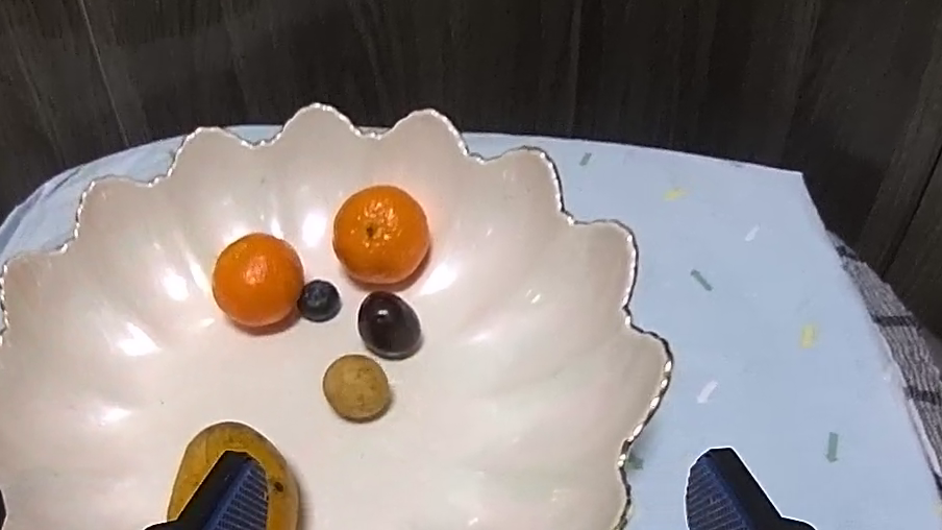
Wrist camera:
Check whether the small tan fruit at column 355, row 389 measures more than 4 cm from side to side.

nope

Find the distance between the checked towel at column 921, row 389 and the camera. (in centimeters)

Looks like 26.9 cm.

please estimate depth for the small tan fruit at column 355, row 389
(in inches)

It's about 10.0 in away.

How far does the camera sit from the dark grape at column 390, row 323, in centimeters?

27.5 cm, roughly.

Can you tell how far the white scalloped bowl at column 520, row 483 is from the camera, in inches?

The white scalloped bowl at column 520, row 483 sits about 9.2 in away.

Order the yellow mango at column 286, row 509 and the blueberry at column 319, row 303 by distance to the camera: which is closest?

The yellow mango is closest.

